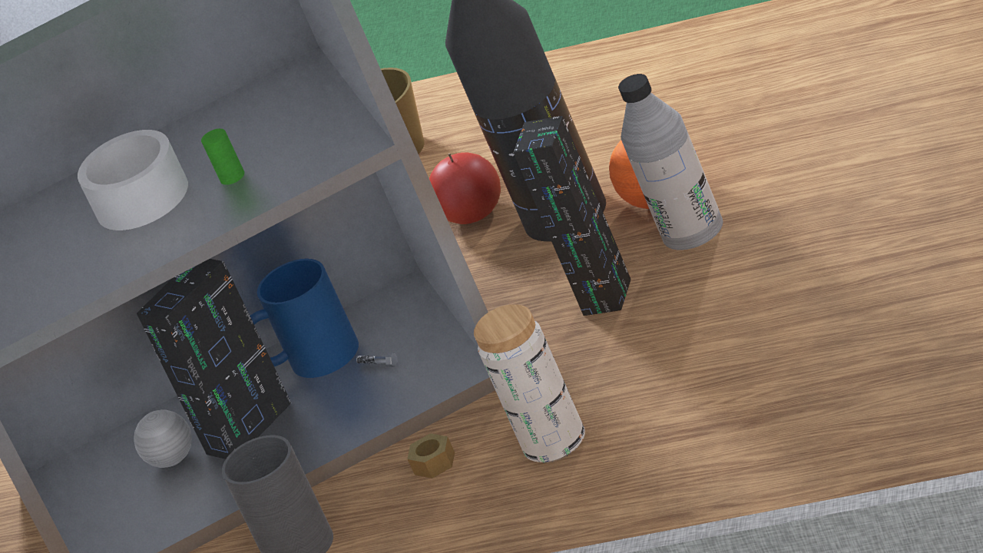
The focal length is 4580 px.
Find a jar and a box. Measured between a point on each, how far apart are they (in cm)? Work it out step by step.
Jar: at (528, 383), depth ≈ 424.7 cm
Box: at (214, 358), depth ≈ 442.2 cm
Gap in the image plane ≈ 30.3 cm
Depth gap = 442.2 - 424.7 = 17.5 cm
Distance = √(gap in the image plane² + depth gap²) = √(30.3² + 17.5²) = 35.0 cm
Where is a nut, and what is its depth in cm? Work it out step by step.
Location: (431, 455)
Edges: (411, 465), (451, 445)
Apparent size = √((451 - 411)² + (465 - 445)²) = 45 px
Real size ≈ 4.3 cm
Distance from the camera = focal length × real size / apparent size = 4580 × 4.3 / 45 = 437.6 cm
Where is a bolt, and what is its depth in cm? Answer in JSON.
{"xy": [385, 359], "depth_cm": 449.3}
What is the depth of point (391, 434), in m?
4.415
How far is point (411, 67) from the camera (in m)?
6.715
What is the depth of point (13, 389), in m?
4.527
